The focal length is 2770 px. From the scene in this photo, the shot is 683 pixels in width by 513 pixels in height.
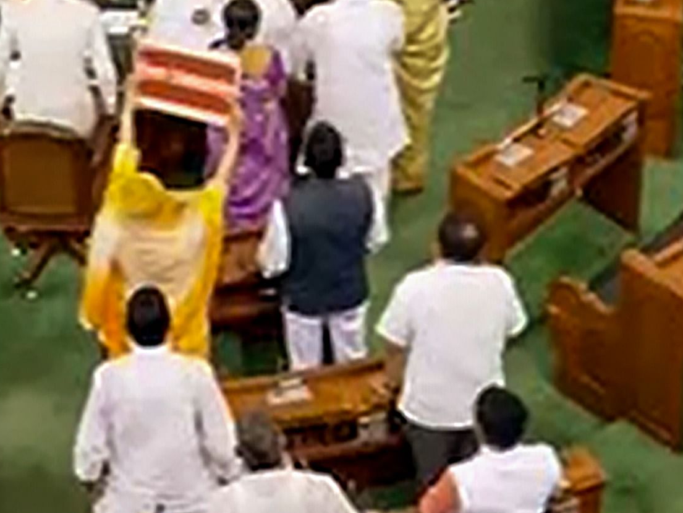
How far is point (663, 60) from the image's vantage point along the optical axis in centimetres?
1138

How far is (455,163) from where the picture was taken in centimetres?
1099

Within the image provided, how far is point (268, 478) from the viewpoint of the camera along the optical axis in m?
7.63

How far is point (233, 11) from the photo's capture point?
32.0ft

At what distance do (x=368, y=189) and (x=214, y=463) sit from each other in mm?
1377

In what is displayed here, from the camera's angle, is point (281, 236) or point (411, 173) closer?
point (281, 236)

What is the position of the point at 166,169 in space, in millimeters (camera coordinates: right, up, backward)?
(-699, 348, -11053)

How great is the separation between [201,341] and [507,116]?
3.15 metres

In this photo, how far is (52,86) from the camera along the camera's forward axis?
1034 cm

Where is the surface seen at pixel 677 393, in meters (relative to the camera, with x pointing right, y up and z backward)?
(1.18, -0.48, -9.90)

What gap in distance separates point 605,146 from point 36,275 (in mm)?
2285

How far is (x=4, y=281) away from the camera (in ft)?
35.9

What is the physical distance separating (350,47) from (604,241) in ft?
5.40

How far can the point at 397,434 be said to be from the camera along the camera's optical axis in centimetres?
923

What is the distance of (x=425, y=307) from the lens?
28.0 ft

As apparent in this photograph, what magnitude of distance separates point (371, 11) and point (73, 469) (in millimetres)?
1967

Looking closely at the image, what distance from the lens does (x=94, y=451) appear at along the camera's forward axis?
8.32 metres

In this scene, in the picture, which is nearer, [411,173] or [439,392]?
[439,392]

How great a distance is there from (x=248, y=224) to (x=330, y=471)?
1329mm

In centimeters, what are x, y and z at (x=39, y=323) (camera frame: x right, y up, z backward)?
(-117, -26, -1071)
